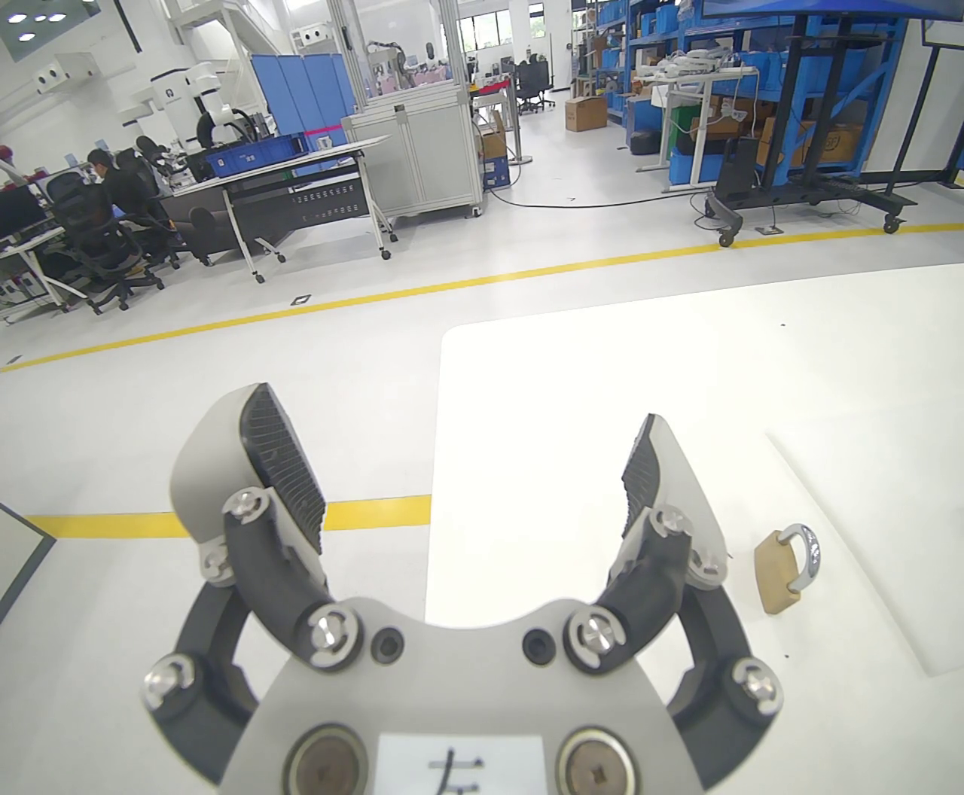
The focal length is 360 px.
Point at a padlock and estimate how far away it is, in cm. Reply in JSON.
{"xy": [781, 583], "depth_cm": 21.3}
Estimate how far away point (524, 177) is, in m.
3.687
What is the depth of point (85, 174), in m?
3.147
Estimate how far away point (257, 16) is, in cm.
498.6
